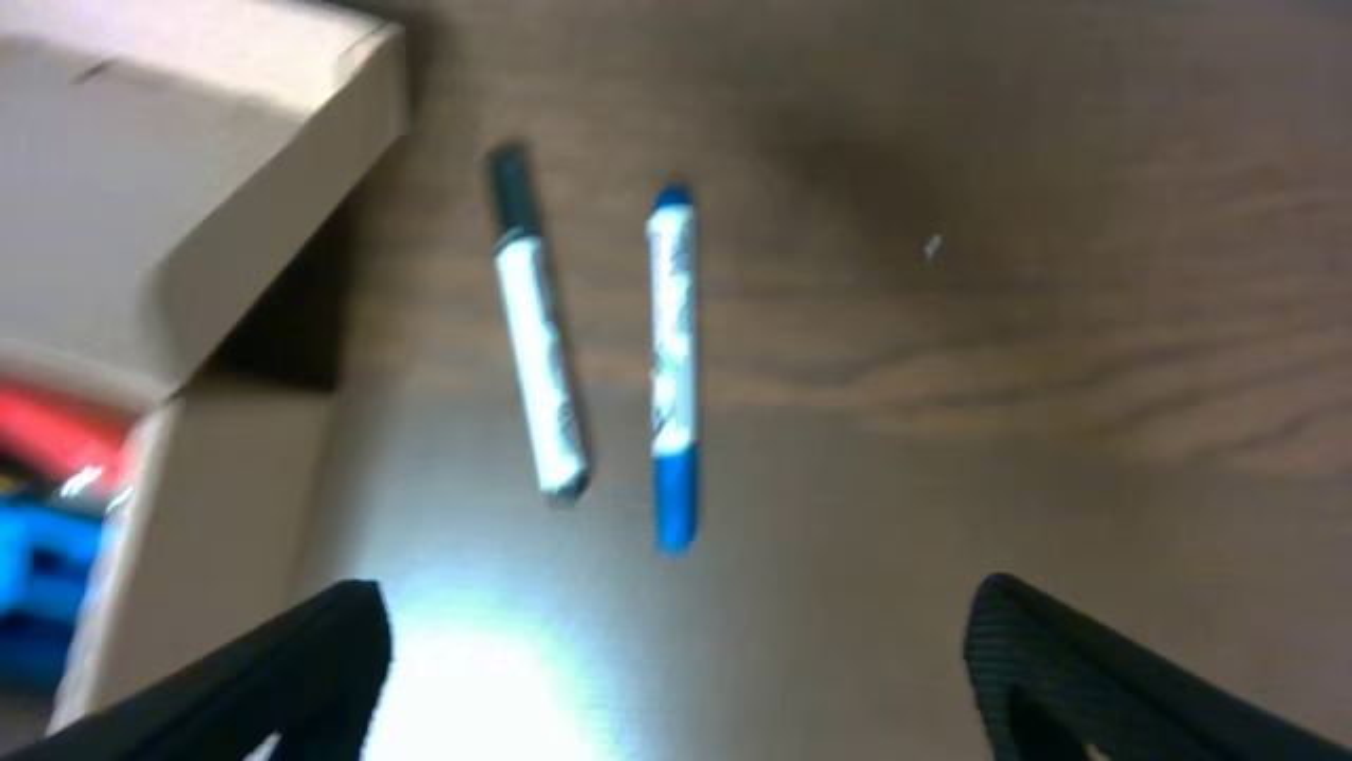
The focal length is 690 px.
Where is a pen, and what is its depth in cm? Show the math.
Location: (522, 267)
Edge pixels: (499, 148), (569, 502)
Apparent size = sqrt((569 - 499)^2 + (502 - 148)^2) = 361 px
True size: about 14.4 cm
Depth = focal length * true size / apparent size = 690 * 14.4 / 361 = 27.5 cm
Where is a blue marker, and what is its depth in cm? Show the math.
Location: (672, 214)
Edge pixels: (669, 189), (680, 552)
Apparent size = sqrt((680 - 669)^2 + (552 - 189)^2) = 363 px
True size: about 14.3 cm
Depth = focal length * true size / apparent size = 690 * 14.3 / 363 = 27.2 cm
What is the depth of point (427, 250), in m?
0.278
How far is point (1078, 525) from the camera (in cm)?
28.4
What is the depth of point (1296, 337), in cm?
28.8
